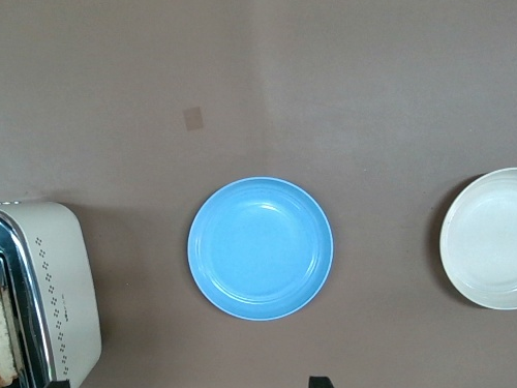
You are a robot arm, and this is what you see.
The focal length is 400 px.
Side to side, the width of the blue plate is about 7.8 inches.
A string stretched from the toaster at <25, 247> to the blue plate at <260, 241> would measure 11.9 inches.
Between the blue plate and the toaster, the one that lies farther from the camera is the blue plate.
